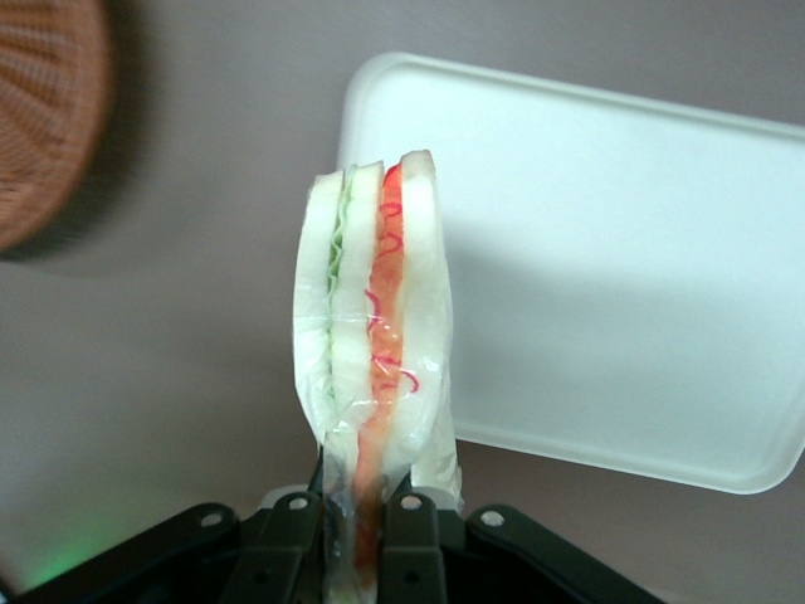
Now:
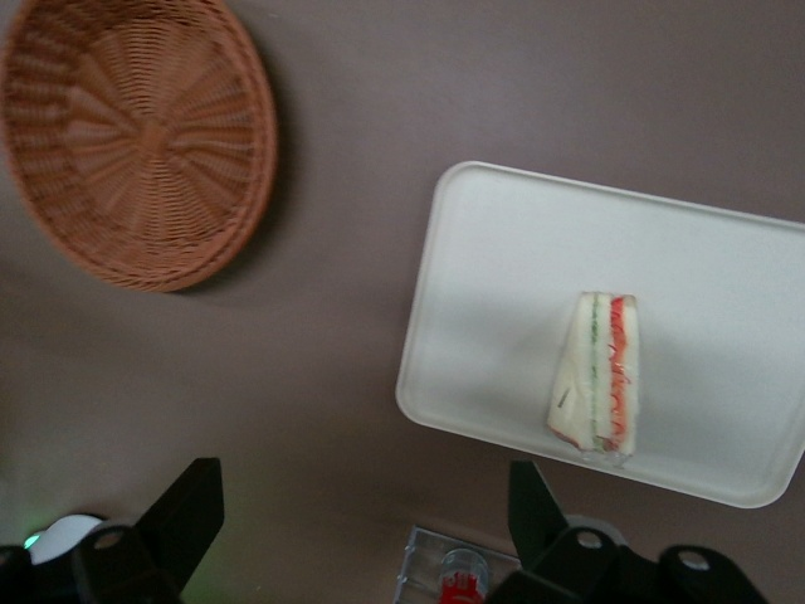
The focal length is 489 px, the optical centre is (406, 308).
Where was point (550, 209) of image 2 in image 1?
[508, 124]
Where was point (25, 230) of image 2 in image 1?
out of view
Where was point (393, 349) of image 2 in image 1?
hidden
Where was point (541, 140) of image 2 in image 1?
[494, 23]
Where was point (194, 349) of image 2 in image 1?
[39, 334]
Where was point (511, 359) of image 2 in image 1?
[461, 328]
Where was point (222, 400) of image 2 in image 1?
[87, 399]
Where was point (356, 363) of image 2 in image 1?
[260, 342]
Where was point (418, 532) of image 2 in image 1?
hidden
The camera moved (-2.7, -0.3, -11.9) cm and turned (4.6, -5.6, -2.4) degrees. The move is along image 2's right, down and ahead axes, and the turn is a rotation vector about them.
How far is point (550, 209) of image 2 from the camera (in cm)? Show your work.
In image 1: (508, 124)
Lens distortion: small
With the camera's turn undone = (508, 124) rotated by (-4.6, 5.6, 2.4) degrees = (563, 169)
Parallax in y = 169 - 209 = -40 px
Pixels from centre = 169 - 308 = -139 px
Depth = (focal length × move down - pixels from centre × move ahead) / parallax = (489 × (-0.3) - (-139) × (-11.9)) / (-40) = (-146.7 - 1654.1) / (-40) = -1800.8 / (-40) = 45.0 cm
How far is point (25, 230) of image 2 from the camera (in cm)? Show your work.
In image 1: out of view, so can't triangulate
Depth by eye ≈ 55.4 cm
